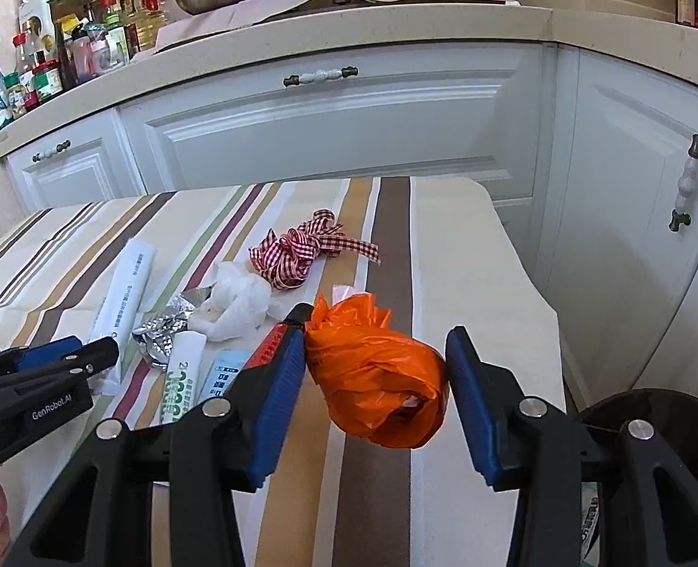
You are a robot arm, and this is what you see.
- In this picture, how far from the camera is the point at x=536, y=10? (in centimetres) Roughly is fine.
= 43
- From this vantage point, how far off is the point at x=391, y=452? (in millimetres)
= 156
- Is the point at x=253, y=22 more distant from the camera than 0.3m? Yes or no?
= yes
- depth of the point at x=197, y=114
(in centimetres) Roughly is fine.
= 57
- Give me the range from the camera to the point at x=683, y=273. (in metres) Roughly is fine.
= 0.32
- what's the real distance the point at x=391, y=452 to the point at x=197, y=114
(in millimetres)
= 619
